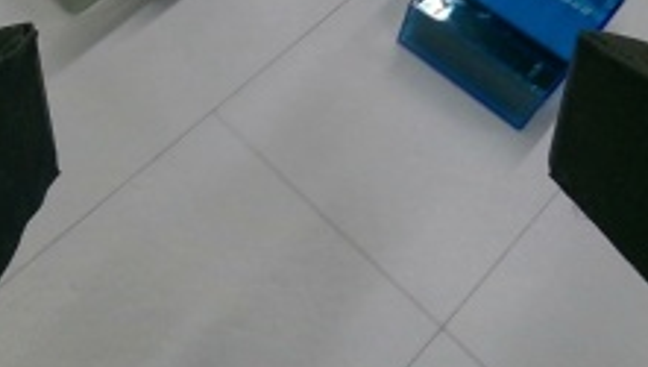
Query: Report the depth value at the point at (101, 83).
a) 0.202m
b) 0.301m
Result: a) 0.202m
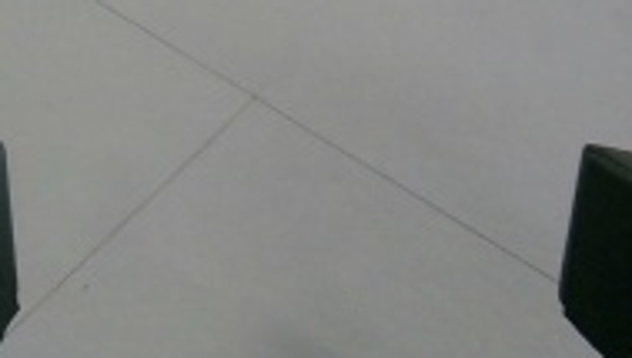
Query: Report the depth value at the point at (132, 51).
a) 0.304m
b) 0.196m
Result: b) 0.196m
